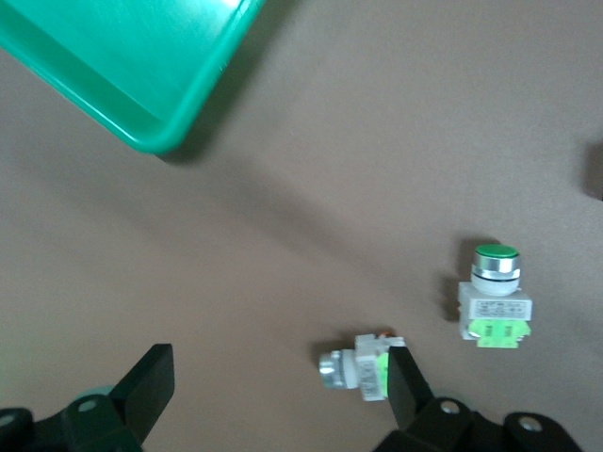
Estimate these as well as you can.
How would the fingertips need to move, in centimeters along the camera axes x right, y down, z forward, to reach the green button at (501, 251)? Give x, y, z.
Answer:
(13.4, -4.8, 6.4)
